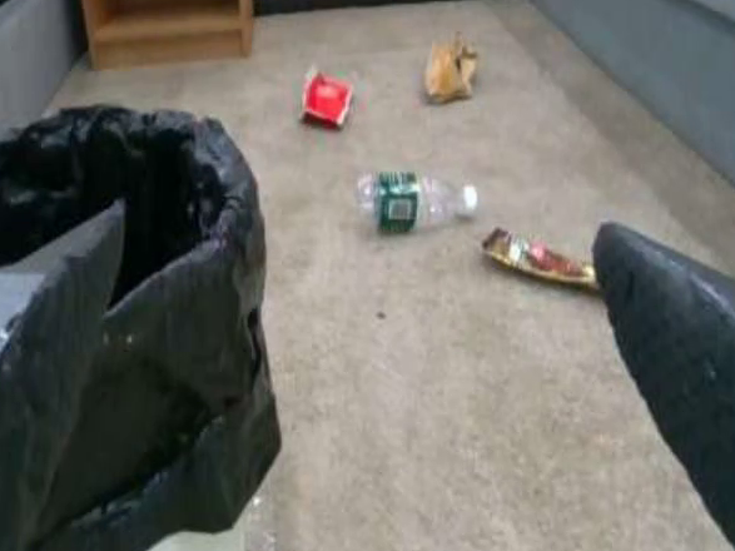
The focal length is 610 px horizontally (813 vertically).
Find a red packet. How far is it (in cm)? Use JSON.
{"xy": [326, 95], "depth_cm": 120.5}
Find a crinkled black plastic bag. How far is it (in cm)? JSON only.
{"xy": [168, 450], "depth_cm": 34.3}
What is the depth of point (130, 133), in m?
0.473
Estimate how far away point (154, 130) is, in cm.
46.5
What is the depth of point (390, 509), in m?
0.545
